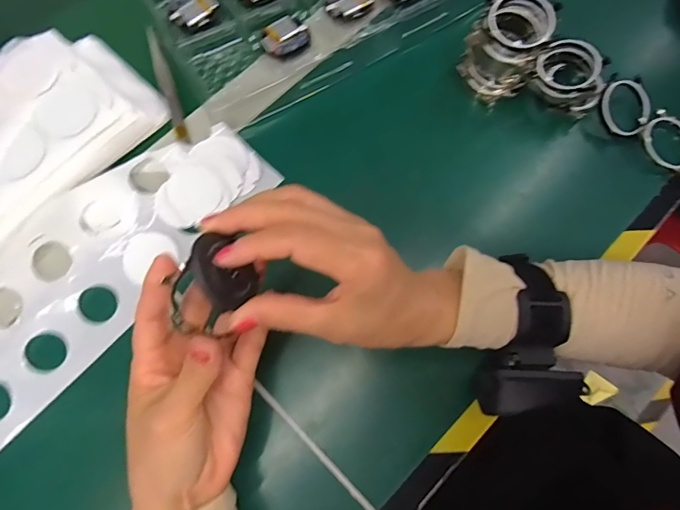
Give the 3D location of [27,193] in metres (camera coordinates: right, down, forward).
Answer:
(-0.228, -0.046, 0.350)

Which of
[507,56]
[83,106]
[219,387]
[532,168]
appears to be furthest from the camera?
[532,168]

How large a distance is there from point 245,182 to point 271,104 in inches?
2.85

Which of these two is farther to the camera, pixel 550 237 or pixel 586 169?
pixel 550 237

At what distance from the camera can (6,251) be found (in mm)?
352

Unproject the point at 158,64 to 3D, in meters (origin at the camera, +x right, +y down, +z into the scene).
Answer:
(-0.154, -0.164, 0.391)

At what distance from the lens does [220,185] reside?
0.361m

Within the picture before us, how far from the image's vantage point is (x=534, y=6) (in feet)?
0.988

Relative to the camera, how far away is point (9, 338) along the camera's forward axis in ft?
1.135

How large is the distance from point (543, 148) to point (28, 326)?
440 millimetres

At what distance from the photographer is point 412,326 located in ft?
0.836

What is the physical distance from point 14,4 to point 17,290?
321 mm

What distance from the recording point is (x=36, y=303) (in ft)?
1.146

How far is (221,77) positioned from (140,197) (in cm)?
12.1

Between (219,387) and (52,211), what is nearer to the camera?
(219,387)

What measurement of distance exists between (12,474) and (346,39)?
1.410ft

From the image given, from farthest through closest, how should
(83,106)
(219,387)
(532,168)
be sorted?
(532,168) → (83,106) → (219,387)

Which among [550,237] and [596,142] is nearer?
[596,142]

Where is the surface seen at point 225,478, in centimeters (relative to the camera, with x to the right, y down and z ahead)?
(-6.5, 12.9, 27.1)

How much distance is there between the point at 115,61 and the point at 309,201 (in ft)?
0.901

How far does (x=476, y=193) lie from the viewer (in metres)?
0.457

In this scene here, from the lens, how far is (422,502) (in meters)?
0.300

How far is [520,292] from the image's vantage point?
0.881 ft
